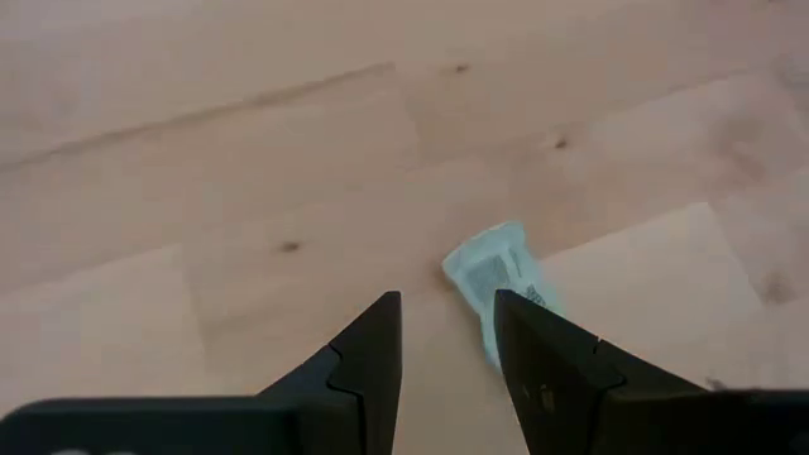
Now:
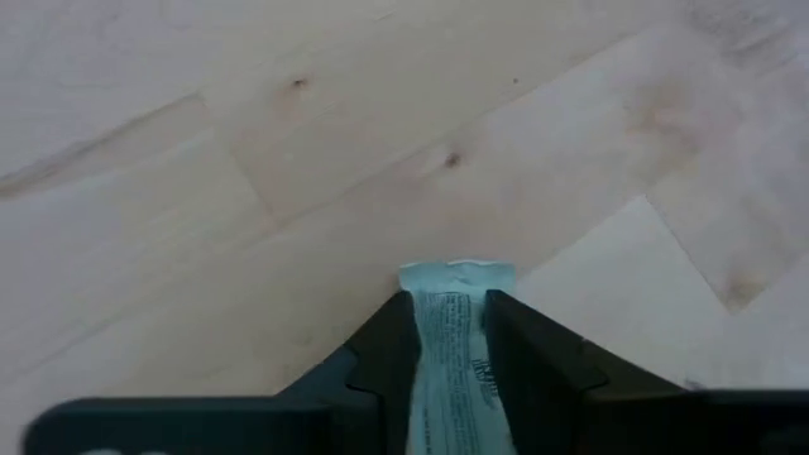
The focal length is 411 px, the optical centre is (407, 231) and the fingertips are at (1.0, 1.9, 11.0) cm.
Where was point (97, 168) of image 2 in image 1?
[317, 103]
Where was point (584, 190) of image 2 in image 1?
[659, 188]
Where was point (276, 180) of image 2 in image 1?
[432, 131]
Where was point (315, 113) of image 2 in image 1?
[468, 91]
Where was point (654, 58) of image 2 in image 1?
[737, 102]
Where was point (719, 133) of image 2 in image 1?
[782, 169]
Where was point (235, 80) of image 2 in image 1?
[418, 59]
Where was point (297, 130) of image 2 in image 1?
[454, 100]
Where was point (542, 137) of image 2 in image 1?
[633, 143]
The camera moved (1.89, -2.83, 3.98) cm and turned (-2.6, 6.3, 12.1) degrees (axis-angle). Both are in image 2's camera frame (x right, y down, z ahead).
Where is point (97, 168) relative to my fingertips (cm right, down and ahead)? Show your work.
Same point in image 1: (317, 103)
Lens distortion: small
Corrected for the turn = (317, 103) rotated by (2.6, -6.3, -12.1) degrees = (238, 105)
Parallax in x = 238 - 97 = 141 px
Pixels from centre = 238 - 407 = -169 px
Depth = (focal length * move right - pixels from centre * move ahead) / parallax = (411 * 1.89 - (-169) * 3.98) / 141 = (776.79 - (-672.62)) / 141 = 1449.41 / 141 = 10.3 cm
Right of the camera = (x - centre x) * depth / focal length = (97 - 407) * 10.3 / 411 = -7.8 cm
Down from the camera = (y - centre y) * depth / focal length = (168 - 231) * 10.3 / 411 = -1.6 cm
Offset = (right, down, depth) - fingertips = (-7.8, -1.6, 10.3) - (1.0, 1.9, 11.0) = (-8.8, -3.5, -0.7) cm
If I closed now, would that point be between the fingertips? no
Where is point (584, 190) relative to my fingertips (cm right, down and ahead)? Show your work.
Same point in image 1: (659, 188)
Lens distortion: small
Corrected for the turn = (659, 188) rotated by (2.6, -6.3, -12.1) degrees = (587, 127)
Parallax in y = 127 - 190 = -63 px
Pixels from centre = 127 - 231 = -104 px
Depth = (focal length * move down - pixels from centre * move ahead) / parallax = (411 * (-2.83) - (-104) * 3.98) / (-63) = (-1163.13 - (-413.92)) / (-63) = -749.21 / (-63) = 11.9 cm
Right of the camera = (x - centre x) * depth / focal length = (584 - 407) * 11.9 / 411 = 5.1 cm
Down from the camera = (y - centre y) * depth / focal length = (190 - 231) * 11.9 / 411 = -1.2 cm
Offset = (right, down, depth) - fingertips = (5.1, -1.2, 11.9) - (1.0, 1.9, 11.0) = (4.1, -3.1, 0.9) cm
If I closed now, would that point be between the fingertips? no
